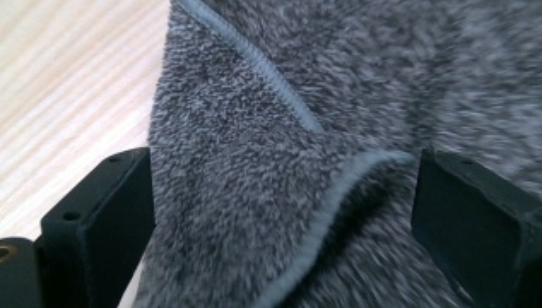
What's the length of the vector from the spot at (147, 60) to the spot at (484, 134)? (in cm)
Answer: 13.2cm
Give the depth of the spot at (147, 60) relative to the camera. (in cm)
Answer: 15.8cm
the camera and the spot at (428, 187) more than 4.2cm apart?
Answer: Yes
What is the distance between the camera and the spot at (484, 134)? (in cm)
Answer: 12.2cm
